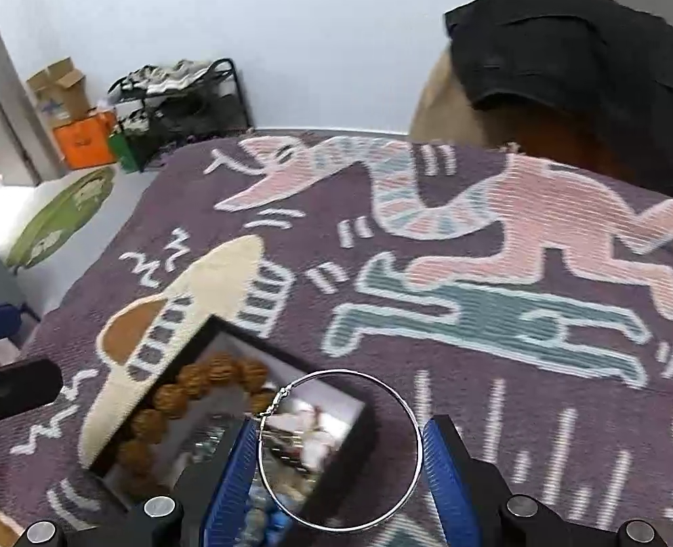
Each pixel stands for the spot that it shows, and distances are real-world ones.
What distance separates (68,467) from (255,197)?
0.941ft

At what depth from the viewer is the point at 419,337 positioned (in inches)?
10.45

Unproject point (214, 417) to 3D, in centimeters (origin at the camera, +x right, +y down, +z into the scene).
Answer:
(-6.7, 7.8, 21.1)

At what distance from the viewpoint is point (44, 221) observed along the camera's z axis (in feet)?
6.19

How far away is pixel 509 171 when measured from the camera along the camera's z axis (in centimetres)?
33.0

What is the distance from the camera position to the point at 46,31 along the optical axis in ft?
5.34

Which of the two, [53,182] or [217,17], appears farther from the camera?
[53,182]

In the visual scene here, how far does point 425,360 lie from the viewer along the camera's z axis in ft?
0.83

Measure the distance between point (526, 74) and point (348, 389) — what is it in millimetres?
429

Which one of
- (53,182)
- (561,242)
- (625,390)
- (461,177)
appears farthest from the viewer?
(53,182)

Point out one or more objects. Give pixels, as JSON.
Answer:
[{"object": "bracelet", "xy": [202, 380]}, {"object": "large silver hoop earring", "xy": [416, 431]}]

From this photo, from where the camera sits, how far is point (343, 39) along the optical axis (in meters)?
1.46

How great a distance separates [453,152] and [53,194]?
2.53 m

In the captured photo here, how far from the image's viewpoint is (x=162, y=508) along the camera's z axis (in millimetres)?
72

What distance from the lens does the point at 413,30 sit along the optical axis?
4.436 feet

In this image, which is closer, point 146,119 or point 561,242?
point 561,242

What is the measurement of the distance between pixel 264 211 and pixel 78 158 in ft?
7.97

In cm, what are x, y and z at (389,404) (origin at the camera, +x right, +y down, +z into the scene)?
(3.1, 7.7, 23.6)
